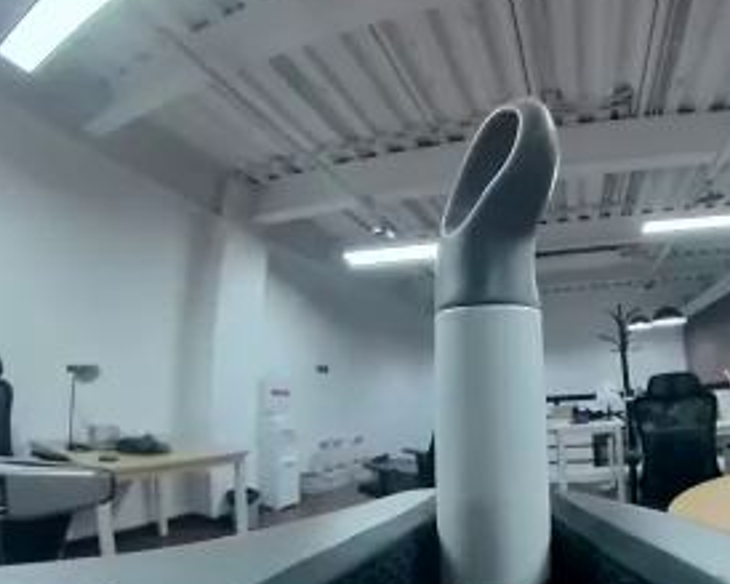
- Looking at this photo, would you say the spot at pixel (155, 478) is nearer to the camera than the spot at pixel (544, 92)?
- No
- Could you estimate how far the spot at pixel (281, 492) is from the camera in m?
- 4.4 m
- Tell me the distance between the camera and the spot at pixel (310, 500). Answer in m.
- 4.7 m
